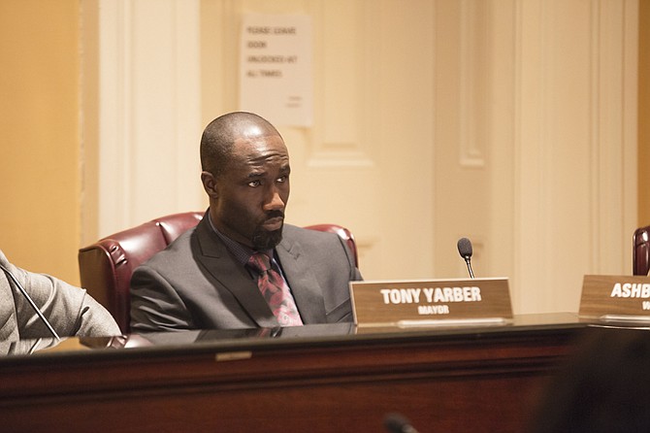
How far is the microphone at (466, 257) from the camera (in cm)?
459.8
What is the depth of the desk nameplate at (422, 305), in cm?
392.6
